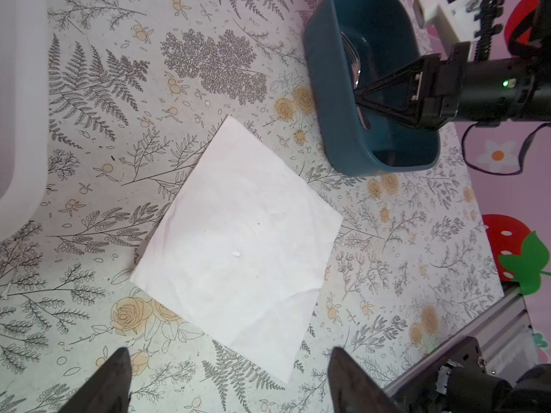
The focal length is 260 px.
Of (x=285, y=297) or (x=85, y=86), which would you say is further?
(x=285, y=297)

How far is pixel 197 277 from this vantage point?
0.24 metres

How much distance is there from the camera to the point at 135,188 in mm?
230

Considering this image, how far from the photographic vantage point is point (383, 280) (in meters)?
0.40

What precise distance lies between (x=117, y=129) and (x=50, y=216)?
0.09 metres

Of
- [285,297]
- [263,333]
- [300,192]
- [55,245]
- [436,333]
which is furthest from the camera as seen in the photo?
[436,333]

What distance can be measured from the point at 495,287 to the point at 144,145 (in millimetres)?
646

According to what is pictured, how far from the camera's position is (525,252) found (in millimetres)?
599

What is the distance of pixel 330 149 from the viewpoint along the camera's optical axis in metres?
0.36

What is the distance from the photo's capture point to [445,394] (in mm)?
399

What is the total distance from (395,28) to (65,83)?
0.45m

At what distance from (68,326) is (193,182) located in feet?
0.52

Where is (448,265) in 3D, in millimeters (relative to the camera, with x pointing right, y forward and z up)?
(279, 491, -92)

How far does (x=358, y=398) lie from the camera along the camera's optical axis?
0.07 metres

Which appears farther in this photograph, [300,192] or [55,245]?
[300,192]

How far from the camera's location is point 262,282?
0.29m

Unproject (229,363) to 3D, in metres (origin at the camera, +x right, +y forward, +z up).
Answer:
(-0.046, 0.253, -0.144)

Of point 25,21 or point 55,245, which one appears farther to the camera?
point 55,245

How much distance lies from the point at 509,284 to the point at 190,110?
696 mm

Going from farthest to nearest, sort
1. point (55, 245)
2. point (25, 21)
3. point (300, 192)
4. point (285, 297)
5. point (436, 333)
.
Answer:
point (436, 333), point (300, 192), point (285, 297), point (55, 245), point (25, 21)

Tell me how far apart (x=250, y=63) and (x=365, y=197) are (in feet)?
0.77

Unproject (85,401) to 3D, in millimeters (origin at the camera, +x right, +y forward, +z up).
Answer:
(-49, 61, -48)

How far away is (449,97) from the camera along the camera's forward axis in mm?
295
